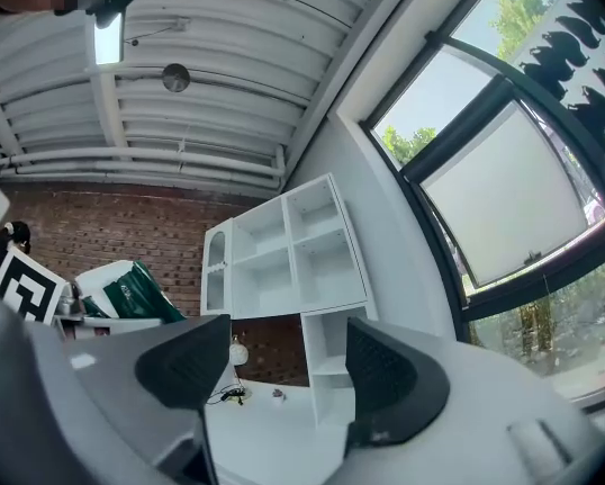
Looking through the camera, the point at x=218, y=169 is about 139.3 centimeters away.
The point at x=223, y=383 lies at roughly 86.5 centimeters from the camera.
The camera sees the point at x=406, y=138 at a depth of 98.8 centimeters.
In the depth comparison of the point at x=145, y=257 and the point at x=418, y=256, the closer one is the point at x=418, y=256.
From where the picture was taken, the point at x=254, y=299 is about 103.0 centimeters away.
